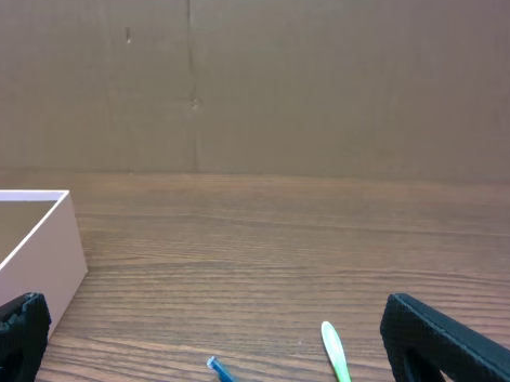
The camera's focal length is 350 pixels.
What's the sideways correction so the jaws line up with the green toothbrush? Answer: It's 103 mm to the right.
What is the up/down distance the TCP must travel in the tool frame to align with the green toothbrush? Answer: It's 174 mm down.
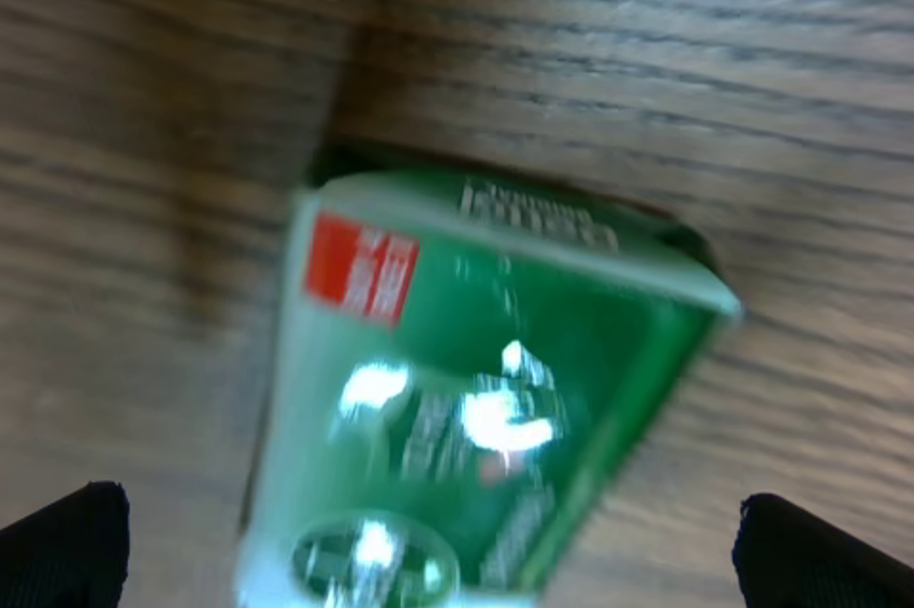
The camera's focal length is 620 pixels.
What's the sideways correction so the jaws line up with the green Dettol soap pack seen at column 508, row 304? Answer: It's 9 mm to the right.
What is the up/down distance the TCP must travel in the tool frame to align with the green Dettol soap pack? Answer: It's 40 mm up.
